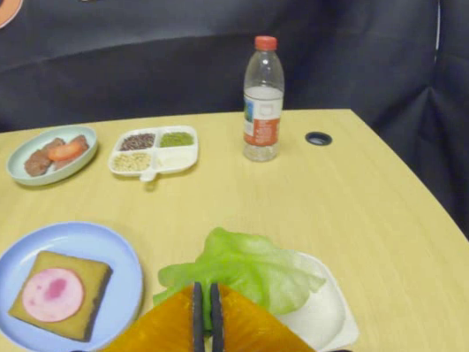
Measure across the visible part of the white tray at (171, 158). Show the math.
Real size ≈ 16.9 cm
Edge pixels: (109, 158), (198, 150)
Size in the image = √((198 - 109)² + (158 - 150)²) = 89 px
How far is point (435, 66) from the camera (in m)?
0.651
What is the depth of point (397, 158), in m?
0.484
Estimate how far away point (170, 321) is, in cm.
10.0
